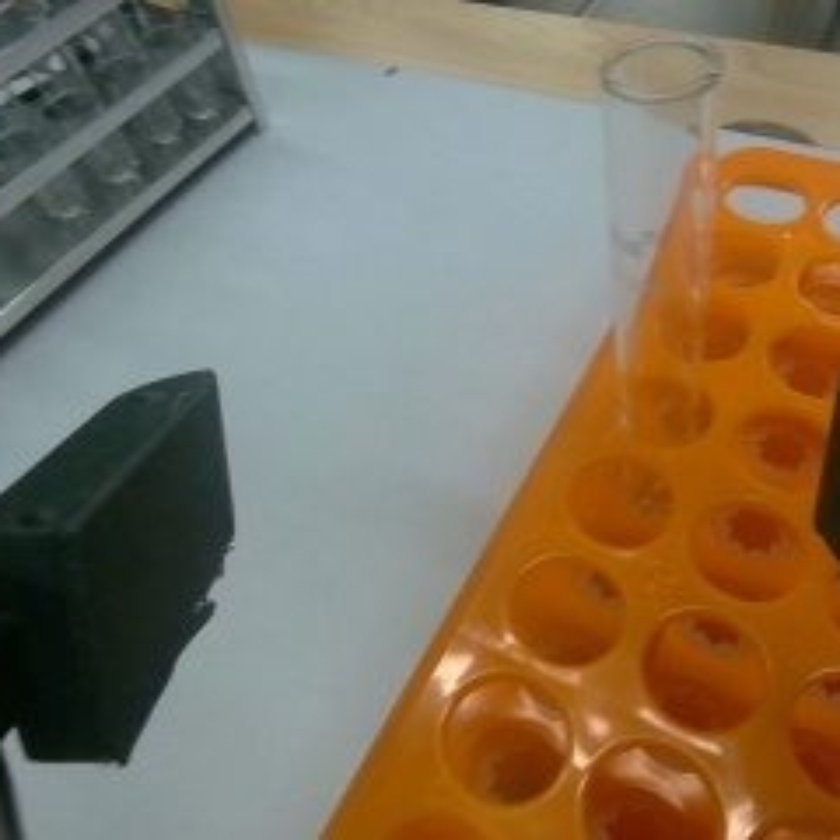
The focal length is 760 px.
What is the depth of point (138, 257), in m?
0.265
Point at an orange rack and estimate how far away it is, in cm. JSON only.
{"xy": [666, 691], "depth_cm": 11.8}
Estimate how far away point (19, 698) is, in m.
0.067
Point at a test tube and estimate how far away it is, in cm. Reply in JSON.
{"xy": [659, 71], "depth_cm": 9.4}
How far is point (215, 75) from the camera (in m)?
0.279
